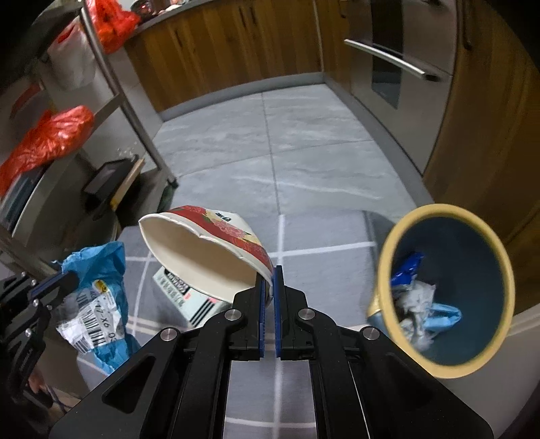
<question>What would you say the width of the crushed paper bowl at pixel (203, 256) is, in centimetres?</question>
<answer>~5.2 cm</answer>
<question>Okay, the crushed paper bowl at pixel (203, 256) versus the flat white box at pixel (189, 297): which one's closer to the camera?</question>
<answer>the crushed paper bowl</answer>
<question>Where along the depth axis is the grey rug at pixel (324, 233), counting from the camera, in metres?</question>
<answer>~0.306 m</answer>
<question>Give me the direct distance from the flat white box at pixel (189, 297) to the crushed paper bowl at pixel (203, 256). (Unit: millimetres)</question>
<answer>~181 mm</answer>
